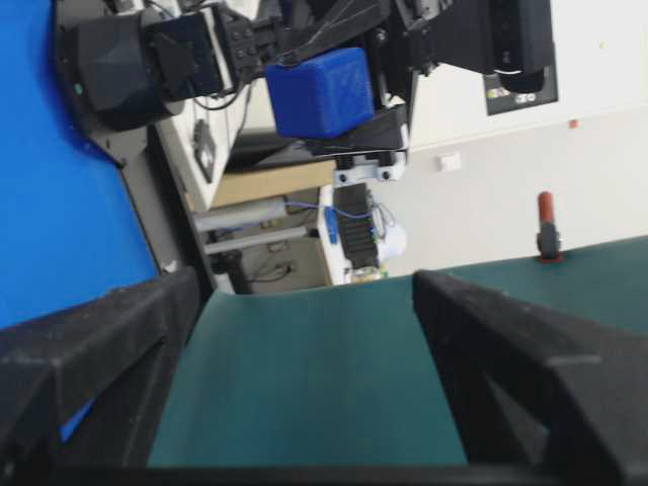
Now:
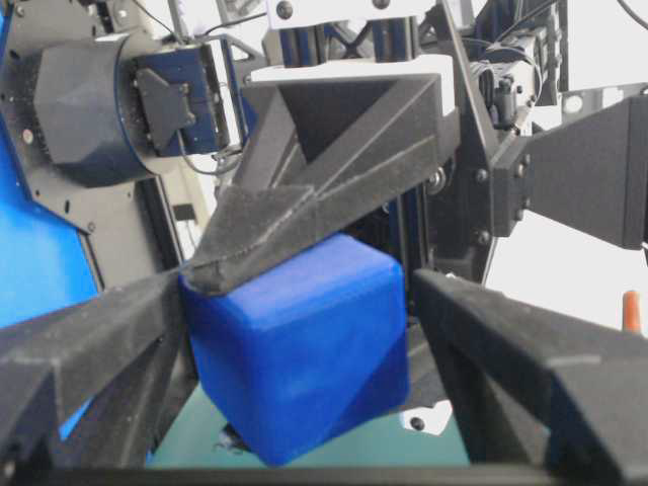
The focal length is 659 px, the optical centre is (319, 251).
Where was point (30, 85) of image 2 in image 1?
[75, 51]
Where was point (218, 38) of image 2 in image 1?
[209, 7]
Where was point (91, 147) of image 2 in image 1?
[124, 95]
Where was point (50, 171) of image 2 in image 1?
[94, 117]
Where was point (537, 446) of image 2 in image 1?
on the gripper
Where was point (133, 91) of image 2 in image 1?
[151, 51]
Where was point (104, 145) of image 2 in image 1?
[134, 92]
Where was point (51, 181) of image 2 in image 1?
[96, 124]
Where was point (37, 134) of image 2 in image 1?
[84, 87]
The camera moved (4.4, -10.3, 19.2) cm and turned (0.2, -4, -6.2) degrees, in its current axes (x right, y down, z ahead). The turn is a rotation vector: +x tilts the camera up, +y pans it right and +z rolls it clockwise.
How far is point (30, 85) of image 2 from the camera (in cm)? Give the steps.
In image 1: (75, 51)
Lens distortion: small
Without the rotation = (75, 51) rotated by (-0.2, 4, 6.2) degrees = (148, 36)
Parallax in x = 148 - 30 = 118 px
Pixels from centre = 148 - 319 = -171 px
Depth = (focal length * move right - pixels from centre * move ahead) / parallax = (659 * 4.4 - (-171) * 19.2) / 118 = (2899.6 - (-3283.2)) / 118 = 6182.8 / 118 = 52.4 cm
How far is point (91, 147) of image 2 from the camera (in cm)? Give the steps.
In image 1: (124, 95)
Lens distortion: small
Without the rotation = (124, 95) rotated by (-0.2, 4, 6.2) degrees = (191, 83)
Parallax in x = 191 - 91 = 100 px
Pixels from centre = 191 - 319 = -128 px
Depth = (focal length * move right - pixels from centre * move ahead) / parallax = (659 * 4.4 - (-128) * 19.2) / 100 = (2899.6 - (-2457.6)) / 100 = 5357.2 / 100 = 53.6 cm
